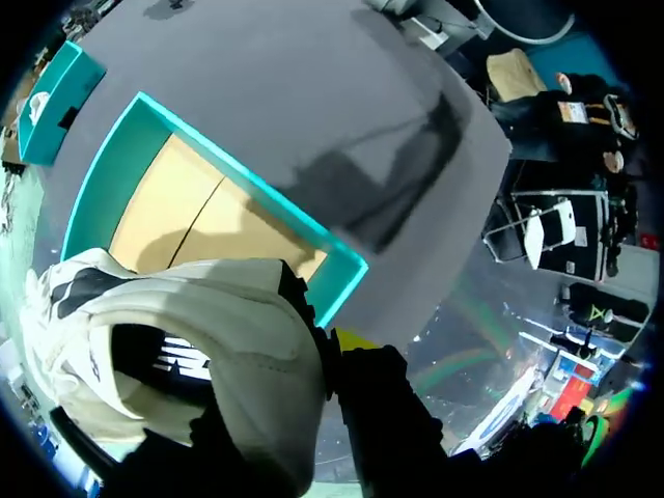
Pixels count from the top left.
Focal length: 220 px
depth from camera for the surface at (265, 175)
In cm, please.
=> Approx. 33.4 centimetres
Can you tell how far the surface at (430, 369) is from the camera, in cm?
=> Approx. 143.6 centimetres
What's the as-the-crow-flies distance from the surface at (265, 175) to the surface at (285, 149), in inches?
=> Approx. 2.2 inches
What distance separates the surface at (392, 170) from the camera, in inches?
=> Approx. 14.9 inches
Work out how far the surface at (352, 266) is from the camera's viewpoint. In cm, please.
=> Approx. 25.8 centimetres
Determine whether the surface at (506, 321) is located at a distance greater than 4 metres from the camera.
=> No
